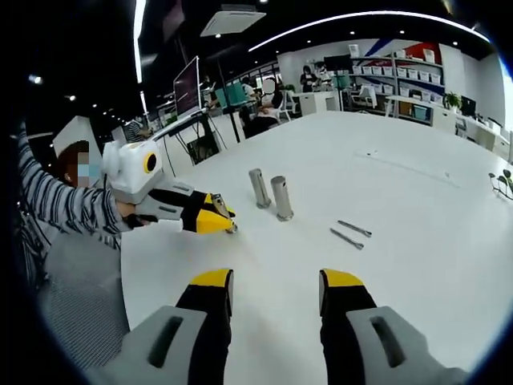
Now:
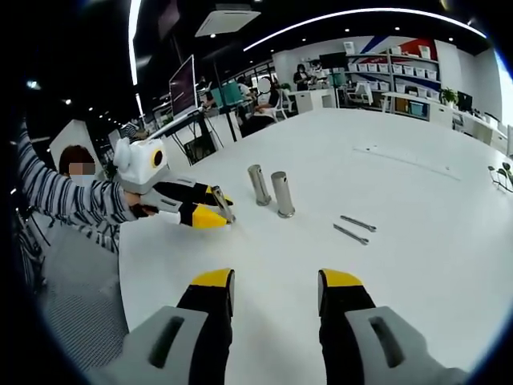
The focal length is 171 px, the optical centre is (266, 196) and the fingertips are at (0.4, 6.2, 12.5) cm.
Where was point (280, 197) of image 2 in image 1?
[279, 201]
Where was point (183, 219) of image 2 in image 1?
[185, 226]
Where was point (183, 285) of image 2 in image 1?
[184, 289]
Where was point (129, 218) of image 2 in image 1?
[123, 229]
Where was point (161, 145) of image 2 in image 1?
[155, 148]
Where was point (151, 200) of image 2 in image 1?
[147, 209]
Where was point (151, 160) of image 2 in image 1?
[143, 166]
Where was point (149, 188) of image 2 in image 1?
[143, 196]
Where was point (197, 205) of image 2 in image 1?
[200, 210]
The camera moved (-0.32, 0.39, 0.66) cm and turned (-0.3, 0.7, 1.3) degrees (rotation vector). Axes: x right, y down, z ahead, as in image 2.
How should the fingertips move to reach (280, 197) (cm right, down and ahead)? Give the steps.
In image 1: (279, 201)
Lens distortion: small
With the camera's turn undone = (279, 201) rotated by (0.3, -0.7, -1.3) degrees = (277, 200)
Shift in x = 277 - 280 = -3 px, too small to triangulate
Depth ≈ 22.5 cm
Right of the camera = (x - centre x) · depth / focal length = (280 - 266) · 22.5 / 171 = 1.8 cm
Down from the camera = (y - centre y) · depth / focal length = (197 - 196) · 22.5 / 171 = 0.1 cm
Offset = (right, down, depth) - fingertips = (1.8, 0.1, 22.5) - (0.4, 6.2, 12.5) = (1.4, -6.1, 10.0) cm
Would closing now pinch that exact spot? no
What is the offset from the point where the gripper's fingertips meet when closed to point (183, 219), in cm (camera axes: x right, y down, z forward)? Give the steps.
In image 1: (185, 226)
Lens distortion: small
With the camera's turn undone = (185, 226) rotated by (0.3, -0.7, -1.3) degrees = (183, 227)
Shift in y = 227 - 219 = 8 px, too small to triangulate
Depth ≈ 20.8 cm
Right of the camera ≈ -11.2 cm
Down from the camera ≈ 3.1 cm
Offset = (right, down, depth) - fingertips = (-11.2, 3.1, 20.8) - (0.4, 6.2, 12.5) = (-11.6, -3.1, 8.3) cm
Would closing now pinch that exact spot? no
